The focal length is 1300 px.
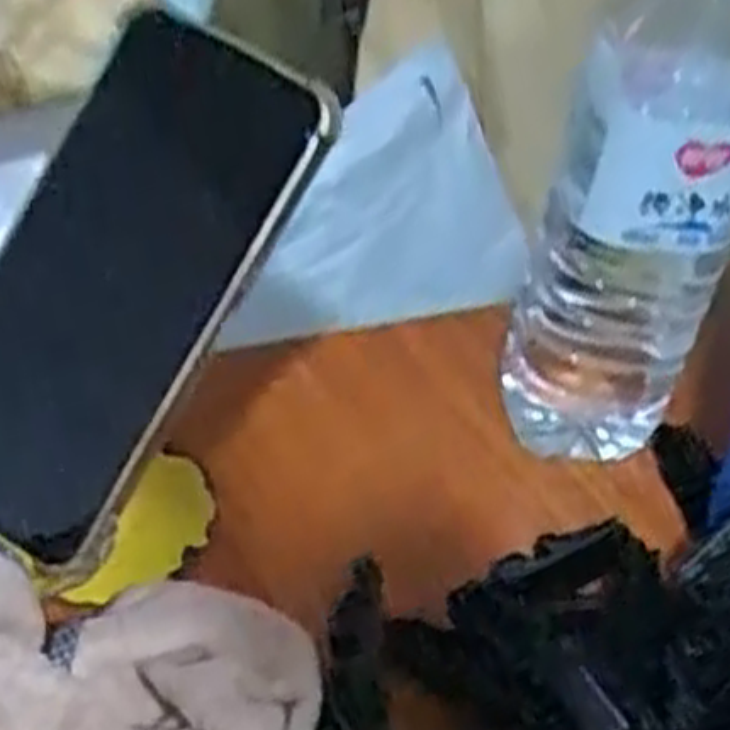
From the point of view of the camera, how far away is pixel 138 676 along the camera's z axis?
1.296ft

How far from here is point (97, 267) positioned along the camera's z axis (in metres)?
0.41

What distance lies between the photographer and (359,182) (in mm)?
785

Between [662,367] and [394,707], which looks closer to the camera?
[394,707]

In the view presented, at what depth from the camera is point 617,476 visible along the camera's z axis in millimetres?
544

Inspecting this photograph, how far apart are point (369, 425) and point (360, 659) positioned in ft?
0.39

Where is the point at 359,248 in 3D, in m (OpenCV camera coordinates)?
(-0.004, -0.068, 0.787)

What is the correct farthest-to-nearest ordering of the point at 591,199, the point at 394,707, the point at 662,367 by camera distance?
the point at 662,367 → the point at 591,199 → the point at 394,707

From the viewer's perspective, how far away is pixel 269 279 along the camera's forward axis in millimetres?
753

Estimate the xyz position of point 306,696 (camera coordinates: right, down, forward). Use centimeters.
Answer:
(-1.7, 10.0, 38.2)

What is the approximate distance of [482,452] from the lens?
520 millimetres

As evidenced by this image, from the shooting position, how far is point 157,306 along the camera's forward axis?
0.42 metres

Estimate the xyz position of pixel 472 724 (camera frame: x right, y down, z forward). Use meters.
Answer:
(0.033, 0.109, 0.390)

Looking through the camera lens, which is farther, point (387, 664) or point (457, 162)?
point (457, 162)

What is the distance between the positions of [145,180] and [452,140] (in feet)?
1.66

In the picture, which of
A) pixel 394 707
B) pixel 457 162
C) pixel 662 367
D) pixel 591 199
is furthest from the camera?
pixel 457 162

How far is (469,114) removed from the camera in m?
0.88

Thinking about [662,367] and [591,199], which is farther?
[662,367]

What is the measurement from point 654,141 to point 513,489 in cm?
14.7

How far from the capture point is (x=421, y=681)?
0.41 m

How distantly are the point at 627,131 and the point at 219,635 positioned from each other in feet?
0.71

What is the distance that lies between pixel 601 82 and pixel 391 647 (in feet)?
0.70

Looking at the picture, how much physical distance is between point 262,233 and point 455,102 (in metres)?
0.51
